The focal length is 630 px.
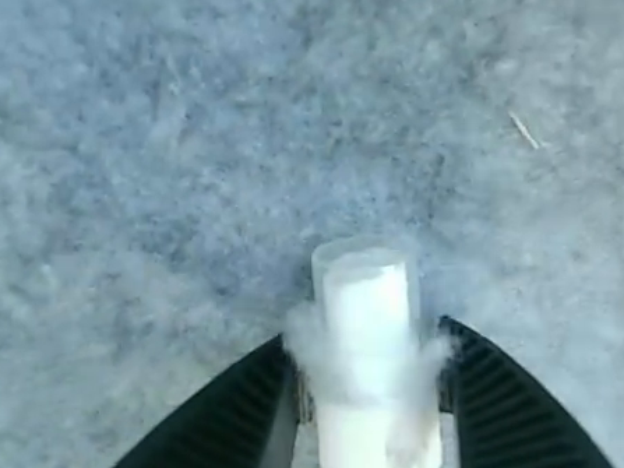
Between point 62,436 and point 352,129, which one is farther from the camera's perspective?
point 62,436

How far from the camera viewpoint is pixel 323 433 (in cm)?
11.6

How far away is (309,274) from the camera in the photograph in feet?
0.417

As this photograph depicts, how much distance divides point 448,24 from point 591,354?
75 mm

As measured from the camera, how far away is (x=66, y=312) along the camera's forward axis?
13.0 centimetres

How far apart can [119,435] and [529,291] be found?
93mm

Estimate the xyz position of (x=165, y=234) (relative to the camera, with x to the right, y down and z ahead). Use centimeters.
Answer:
(-2.9, 0.0, 12.5)

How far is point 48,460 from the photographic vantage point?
5.55 inches

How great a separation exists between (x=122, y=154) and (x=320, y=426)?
0.206ft

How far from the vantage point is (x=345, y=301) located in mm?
107

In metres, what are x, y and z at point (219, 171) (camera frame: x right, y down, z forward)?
(-0.017, -0.012, 0.121)

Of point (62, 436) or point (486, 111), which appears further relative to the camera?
point (62, 436)

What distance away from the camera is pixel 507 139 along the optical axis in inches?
4.66

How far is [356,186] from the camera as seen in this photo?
0.399 feet

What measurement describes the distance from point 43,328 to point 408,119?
0.084 metres

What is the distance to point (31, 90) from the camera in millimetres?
116

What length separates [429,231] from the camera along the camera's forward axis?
4.89 inches

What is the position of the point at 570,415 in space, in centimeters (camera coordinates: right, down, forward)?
(4.0, 2.8, 9.4)

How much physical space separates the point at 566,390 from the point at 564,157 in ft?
0.171

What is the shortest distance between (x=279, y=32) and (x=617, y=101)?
0.064 m
